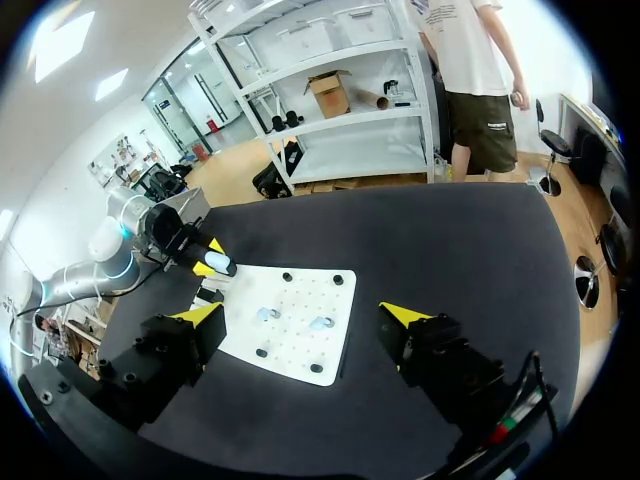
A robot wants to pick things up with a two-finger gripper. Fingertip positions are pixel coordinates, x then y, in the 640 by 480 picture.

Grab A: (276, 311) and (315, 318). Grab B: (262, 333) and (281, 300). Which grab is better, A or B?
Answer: B

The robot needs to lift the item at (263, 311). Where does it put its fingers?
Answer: [[256, 311], [289, 324]]

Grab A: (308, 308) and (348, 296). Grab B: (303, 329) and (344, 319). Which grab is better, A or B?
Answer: B

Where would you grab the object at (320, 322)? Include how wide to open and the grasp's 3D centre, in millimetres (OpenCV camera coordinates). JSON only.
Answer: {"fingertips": [[319, 315], [327, 335]], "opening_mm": 30, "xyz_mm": [19, 114, 246]}

